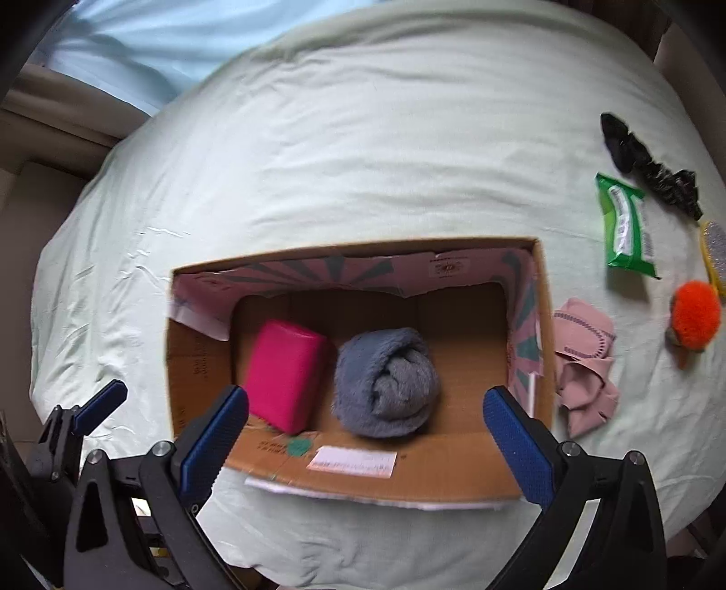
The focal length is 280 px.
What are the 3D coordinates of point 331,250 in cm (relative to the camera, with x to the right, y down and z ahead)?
(-2.0, -3.7, 17.5)

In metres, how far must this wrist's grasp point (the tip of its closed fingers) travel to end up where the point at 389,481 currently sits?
0.08

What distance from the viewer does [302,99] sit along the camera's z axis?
31.6 cm

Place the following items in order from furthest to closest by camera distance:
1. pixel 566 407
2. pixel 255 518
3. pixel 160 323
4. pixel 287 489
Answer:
pixel 160 323 → pixel 255 518 → pixel 566 407 → pixel 287 489

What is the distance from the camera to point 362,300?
9.96 inches

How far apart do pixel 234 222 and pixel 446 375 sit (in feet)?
0.99

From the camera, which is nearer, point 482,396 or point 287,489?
point 287,489

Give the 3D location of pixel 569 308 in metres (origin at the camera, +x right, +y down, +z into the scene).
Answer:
(0.179, 0.000, 0.194)

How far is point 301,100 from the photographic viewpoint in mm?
316

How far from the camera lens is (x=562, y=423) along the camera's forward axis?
187 mm

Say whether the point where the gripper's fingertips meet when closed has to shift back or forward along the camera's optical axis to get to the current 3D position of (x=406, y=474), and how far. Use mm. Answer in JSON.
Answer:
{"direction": "forward", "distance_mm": 35}

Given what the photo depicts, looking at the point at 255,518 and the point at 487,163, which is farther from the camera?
the point at 255,518

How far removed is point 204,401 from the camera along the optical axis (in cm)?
24.0

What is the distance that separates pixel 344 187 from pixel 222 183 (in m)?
0.20

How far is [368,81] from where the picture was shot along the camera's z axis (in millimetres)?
288

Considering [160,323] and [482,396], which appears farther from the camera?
[160,323]

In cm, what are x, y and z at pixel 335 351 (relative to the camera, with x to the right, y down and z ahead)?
(-2.6, 4.0, 25.6)

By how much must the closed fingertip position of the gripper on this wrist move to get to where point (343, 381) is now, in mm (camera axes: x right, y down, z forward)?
(-16, 17, 69)

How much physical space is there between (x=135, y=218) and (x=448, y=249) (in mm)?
611

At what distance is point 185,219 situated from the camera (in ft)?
1.16

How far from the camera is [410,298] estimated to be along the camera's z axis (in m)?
0.24

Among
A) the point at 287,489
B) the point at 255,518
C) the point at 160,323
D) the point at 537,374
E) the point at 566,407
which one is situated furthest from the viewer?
the point at 160,323

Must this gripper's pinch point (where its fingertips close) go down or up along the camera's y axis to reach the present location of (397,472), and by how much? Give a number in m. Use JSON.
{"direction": "down", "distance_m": 0.076}

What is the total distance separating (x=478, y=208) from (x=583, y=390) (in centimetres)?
18.6

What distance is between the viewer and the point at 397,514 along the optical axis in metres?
0.22

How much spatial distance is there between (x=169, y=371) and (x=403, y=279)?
0.735 feet

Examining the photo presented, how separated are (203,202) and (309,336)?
0.930 ft
